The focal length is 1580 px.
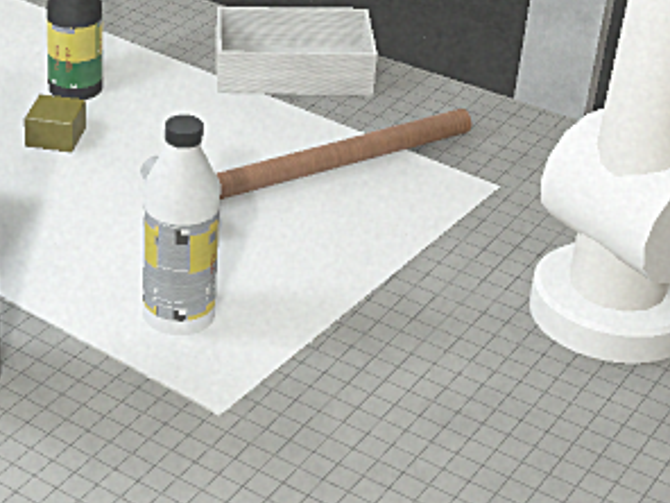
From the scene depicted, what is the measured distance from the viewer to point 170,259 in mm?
1257

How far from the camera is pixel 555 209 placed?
131.7cm

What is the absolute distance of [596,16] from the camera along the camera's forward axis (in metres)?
2.823

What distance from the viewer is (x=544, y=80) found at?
293.3 cm

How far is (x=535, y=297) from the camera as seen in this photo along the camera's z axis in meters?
1.351

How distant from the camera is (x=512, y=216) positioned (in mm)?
1492

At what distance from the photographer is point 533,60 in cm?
292.5

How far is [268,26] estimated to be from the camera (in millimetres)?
1713
